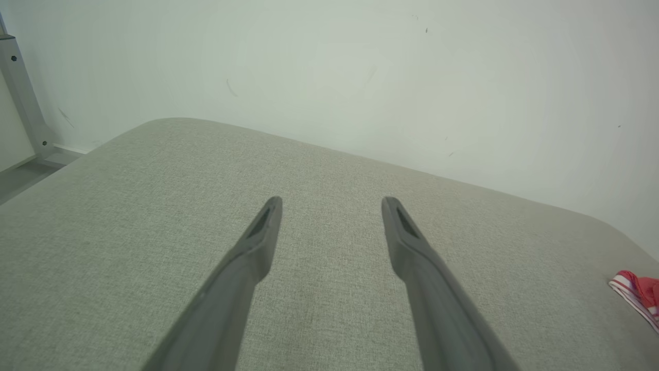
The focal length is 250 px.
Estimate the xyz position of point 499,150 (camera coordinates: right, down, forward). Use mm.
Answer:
(437, -70, 632)

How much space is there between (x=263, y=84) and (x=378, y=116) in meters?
0.28

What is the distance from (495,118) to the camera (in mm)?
590

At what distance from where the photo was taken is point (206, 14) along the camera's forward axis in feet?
1.69

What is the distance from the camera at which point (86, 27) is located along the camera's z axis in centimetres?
53.7

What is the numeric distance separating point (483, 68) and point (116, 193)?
0.68 meters

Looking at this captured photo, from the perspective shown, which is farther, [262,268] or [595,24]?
[595,24]

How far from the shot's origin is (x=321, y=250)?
25.3cm

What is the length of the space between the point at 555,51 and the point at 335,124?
50.1 centimetres

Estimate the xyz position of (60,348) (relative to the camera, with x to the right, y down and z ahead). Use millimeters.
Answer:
(-173, 111, 148)

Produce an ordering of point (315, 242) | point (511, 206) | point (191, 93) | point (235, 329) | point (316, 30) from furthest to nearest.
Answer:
point (191, 93) > point (316, 30) > point (511, 206) > point (315, 242) > point (235, 329)

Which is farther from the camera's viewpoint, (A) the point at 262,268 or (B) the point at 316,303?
(B) the point at 316,303

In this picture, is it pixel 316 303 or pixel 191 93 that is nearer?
pixel 316 303

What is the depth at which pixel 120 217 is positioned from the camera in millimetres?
238

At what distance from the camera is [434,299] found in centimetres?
6.3

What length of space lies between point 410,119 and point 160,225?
54.6 centimetres

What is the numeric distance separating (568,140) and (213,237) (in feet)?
2.68

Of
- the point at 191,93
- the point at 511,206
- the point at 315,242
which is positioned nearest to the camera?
the point at 315,242

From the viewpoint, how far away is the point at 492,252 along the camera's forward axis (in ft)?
1.02

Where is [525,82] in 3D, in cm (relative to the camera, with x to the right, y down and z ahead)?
(44.1, -21.3, 54.4)

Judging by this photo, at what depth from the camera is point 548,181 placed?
66.8 cm

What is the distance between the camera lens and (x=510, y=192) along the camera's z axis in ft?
2.27

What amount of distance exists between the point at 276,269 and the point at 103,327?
0.13 m
